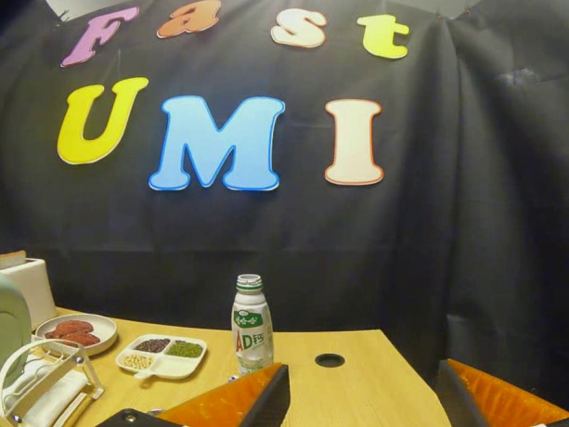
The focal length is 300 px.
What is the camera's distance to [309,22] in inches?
32.98

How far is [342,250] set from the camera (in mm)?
789

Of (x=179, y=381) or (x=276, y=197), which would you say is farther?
(x=276, y=197)

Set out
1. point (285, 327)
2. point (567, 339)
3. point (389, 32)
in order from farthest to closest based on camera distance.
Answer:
point (389, 32)
point (285, 327)
point (567, 339)

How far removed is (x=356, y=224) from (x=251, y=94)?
20.42 inches

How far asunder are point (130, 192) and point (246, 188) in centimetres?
33.2

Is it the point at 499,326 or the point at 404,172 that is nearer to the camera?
the point at 499,326

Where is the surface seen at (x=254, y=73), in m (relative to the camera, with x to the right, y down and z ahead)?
(-0.115, -0.469, 0.813)

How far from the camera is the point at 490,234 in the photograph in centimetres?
64.1

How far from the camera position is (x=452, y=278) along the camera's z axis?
2.398 ft

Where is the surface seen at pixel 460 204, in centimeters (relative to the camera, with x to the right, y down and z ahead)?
(48.6, -3.9, 74.9)

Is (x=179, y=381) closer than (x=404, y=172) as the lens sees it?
Yes

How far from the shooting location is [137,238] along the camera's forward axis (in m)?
0.758

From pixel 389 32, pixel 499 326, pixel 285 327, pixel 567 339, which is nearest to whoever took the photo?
pixel 567 339

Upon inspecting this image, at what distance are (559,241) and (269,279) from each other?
71.3 centimetres

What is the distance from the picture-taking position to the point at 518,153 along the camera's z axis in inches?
22.76

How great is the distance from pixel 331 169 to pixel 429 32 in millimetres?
740

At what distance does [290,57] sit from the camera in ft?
2.713

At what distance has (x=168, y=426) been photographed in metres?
0.070

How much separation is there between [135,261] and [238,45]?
0.770 metres

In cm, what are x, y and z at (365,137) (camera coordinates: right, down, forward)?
(21.6, -25.0, 81.7)

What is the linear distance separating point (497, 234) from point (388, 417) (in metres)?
0.577

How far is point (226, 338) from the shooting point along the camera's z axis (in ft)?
2.000
